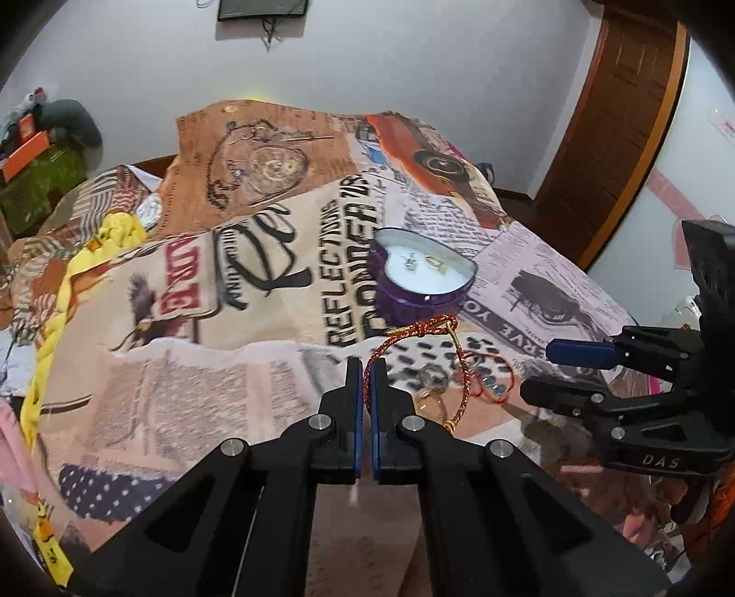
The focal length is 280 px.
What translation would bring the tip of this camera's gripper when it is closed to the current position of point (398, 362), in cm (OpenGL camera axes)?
(2.1, -1.0, -5.7)

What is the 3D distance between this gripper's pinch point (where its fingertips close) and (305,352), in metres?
0.071

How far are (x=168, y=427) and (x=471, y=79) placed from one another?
6.086ft

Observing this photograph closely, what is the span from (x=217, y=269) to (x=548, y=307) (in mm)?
341

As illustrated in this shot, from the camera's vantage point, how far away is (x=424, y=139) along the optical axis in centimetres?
70.8

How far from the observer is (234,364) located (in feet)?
0.559

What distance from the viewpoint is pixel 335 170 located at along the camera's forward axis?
49.8cm

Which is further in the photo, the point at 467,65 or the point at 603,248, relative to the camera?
the point at 467,65

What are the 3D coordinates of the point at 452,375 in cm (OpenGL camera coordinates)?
(5.8, -5.5, -18.3)

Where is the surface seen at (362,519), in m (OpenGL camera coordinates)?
(-0.003, -0.112, -0.109)

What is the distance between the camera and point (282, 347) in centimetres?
18.7

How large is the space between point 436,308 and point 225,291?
181 millimetres

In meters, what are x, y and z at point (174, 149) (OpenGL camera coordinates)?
(-1.004, 0.759, -1.058)

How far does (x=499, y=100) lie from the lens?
4.348 feet

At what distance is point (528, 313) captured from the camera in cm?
25.5

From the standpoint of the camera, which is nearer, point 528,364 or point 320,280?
point 528,364

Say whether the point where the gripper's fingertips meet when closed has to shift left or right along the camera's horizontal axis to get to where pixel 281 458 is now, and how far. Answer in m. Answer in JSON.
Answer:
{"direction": "left", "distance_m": 0.023}

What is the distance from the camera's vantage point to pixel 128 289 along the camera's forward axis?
0.199m

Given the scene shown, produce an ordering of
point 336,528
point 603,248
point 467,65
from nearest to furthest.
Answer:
point 336,528
point 603,248
point 467,65

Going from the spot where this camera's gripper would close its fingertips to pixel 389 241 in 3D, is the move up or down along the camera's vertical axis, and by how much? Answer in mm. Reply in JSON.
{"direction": "up", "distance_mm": 85}

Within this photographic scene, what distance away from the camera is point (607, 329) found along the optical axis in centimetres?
24.9

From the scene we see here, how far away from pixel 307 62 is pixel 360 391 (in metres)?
1.467

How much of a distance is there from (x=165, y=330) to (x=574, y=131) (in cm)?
239.2

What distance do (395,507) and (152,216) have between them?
0.634 metres

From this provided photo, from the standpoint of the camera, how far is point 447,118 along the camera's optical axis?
139.3cm

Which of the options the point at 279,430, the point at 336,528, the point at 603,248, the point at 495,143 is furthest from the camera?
the point at 495,143

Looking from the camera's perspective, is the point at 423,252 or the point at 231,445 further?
the point at 423,252
